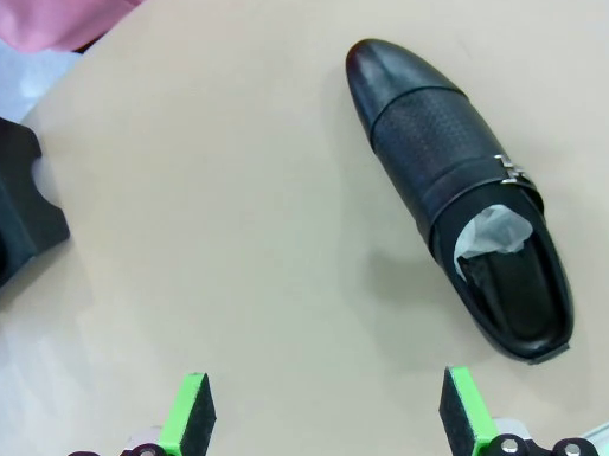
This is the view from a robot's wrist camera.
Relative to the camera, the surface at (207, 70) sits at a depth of 40 cm.
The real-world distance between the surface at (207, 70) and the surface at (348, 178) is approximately 18 cm.
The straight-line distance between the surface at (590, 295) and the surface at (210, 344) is 35 cm.
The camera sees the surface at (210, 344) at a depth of 40 cm.
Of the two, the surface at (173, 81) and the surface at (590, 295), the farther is the surface at (173, 81).
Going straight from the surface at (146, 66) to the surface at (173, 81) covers 4 cm.
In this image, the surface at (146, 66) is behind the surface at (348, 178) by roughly 6 cm.
